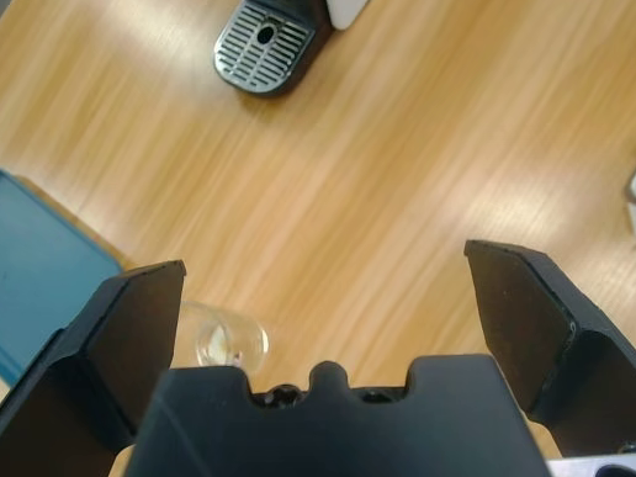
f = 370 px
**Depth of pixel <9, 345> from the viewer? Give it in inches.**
15in from the camera.

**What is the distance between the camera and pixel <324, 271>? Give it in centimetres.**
Pixel <324, 271> sits about 32cm away.

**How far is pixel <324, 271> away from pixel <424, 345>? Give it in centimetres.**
10cm or so.

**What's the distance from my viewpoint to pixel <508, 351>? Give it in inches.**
The camera is 4in from pixel <508, 351>.

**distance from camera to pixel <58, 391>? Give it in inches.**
3in from the camera.

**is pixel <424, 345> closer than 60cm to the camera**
yep

